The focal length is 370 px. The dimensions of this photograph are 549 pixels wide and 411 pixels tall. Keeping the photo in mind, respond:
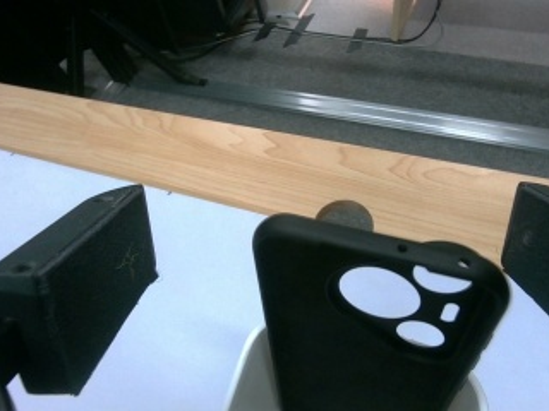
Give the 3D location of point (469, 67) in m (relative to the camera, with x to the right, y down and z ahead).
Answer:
(0.664, -0.471, 1.219)

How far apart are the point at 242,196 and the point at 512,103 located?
1.130 meters

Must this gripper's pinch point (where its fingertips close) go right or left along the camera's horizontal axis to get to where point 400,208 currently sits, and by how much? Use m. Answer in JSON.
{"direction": "right", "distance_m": 0.090}

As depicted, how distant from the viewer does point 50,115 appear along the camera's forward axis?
46.9 cm

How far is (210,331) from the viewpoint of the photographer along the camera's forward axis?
26.7cm

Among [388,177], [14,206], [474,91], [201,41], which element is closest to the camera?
[388,177]

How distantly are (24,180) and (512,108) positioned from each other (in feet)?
4.091

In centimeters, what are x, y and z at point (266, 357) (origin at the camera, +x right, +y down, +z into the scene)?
(-0.3, 7.0, 17.3)

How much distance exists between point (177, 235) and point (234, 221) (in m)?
0.049

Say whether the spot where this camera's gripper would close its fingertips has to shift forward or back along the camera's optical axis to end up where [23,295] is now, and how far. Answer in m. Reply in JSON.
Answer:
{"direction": "back", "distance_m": 0.049}

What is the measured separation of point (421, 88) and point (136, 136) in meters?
1.074

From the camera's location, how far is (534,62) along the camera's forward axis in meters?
1.174

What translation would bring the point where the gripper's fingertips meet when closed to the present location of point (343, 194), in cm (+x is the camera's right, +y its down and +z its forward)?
(4.5, -1.6, 21.4)

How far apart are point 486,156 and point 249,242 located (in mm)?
984

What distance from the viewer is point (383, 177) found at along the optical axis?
0.327m

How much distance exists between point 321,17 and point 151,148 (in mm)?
1370

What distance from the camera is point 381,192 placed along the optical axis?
12.56 inches

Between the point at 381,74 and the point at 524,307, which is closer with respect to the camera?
the point at 524,307

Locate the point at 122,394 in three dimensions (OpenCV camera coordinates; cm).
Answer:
(-10.2, 12.8, 25.8)

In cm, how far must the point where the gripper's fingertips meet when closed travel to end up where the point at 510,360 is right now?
18.7

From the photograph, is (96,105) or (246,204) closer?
(246,204)

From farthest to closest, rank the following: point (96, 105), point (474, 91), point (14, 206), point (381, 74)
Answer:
point (381, 74) → point (474, 91) → point (96, 105) → point (14, 206)

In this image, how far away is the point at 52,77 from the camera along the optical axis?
1382 mm

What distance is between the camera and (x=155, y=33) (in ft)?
4.475

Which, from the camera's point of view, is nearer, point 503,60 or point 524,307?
point 524,307

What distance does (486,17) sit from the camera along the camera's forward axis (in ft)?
4.323

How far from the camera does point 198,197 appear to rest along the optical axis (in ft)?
1.171
